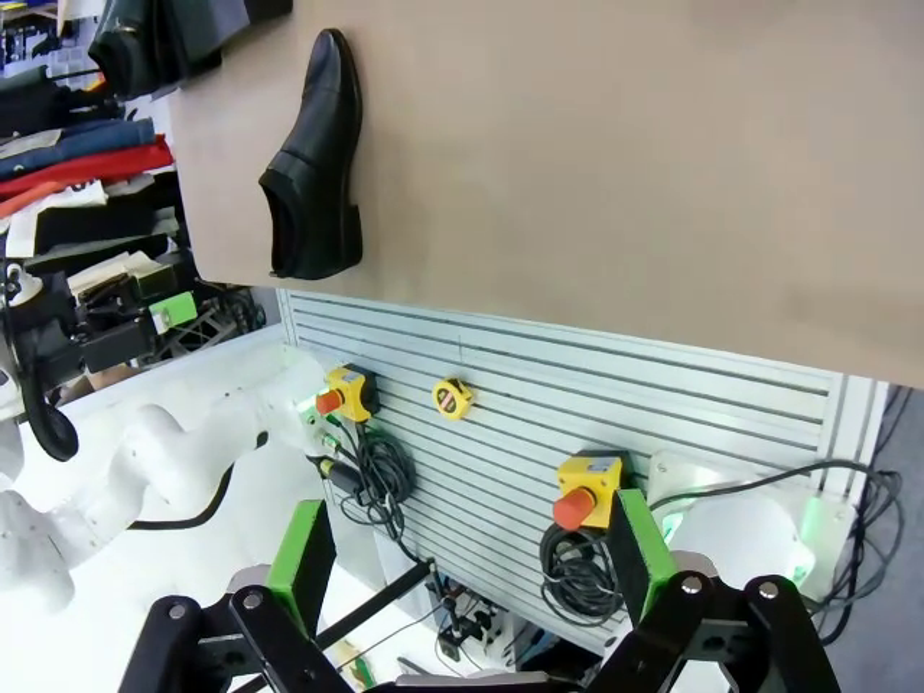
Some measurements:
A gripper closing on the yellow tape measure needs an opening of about 6 cm.
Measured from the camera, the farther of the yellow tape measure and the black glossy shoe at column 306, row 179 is the yellow tape measure.
